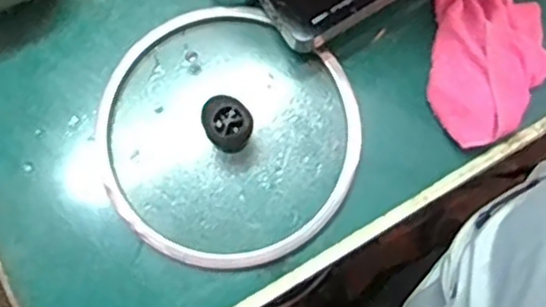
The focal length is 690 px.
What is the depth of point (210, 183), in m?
0.59
